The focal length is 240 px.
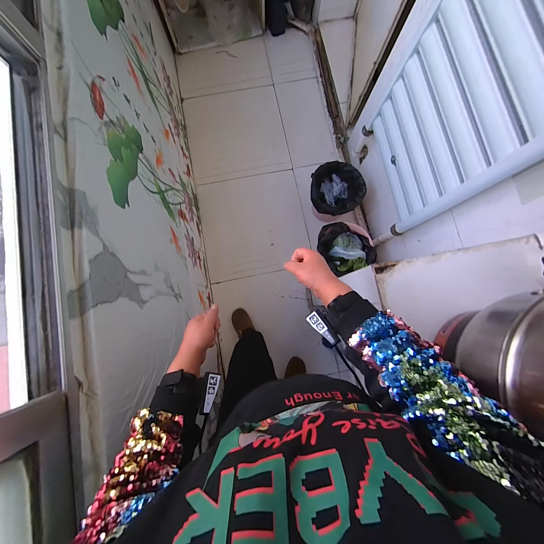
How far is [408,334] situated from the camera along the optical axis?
336 millimetres

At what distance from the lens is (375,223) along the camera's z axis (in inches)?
51.31

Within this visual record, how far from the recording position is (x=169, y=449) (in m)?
0.324

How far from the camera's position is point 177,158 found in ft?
3.888

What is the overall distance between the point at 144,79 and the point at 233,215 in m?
0.693

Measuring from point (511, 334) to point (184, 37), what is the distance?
2188mm

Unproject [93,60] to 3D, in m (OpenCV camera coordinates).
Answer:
(-0.440, -0.521, 0.581)

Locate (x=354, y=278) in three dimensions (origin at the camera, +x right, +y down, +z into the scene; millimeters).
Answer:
(229, 17, 657)

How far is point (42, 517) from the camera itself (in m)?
0.317

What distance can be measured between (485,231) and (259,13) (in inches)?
72.20

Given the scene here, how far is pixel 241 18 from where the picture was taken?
1.495m

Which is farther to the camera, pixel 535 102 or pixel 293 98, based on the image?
pixel 293 98

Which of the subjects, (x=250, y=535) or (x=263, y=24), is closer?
(x=250, y=535)

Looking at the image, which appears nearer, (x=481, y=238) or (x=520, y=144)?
(x=520, y=144)

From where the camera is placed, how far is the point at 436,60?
26.64 inches

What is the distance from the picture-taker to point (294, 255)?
49.7 cm

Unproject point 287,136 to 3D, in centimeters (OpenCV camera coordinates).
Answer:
(10.0, -85.3, 148.9)

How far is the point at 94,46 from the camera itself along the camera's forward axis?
1.953 ft

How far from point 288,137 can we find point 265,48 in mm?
641

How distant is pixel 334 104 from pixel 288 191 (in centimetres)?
65.2

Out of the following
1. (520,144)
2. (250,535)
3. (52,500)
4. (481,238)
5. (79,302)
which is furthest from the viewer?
(481,238)

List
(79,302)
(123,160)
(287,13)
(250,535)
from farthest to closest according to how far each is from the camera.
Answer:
(287,13) > (123,160) > (79,302) > (250,535)

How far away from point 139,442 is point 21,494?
0.495 ft
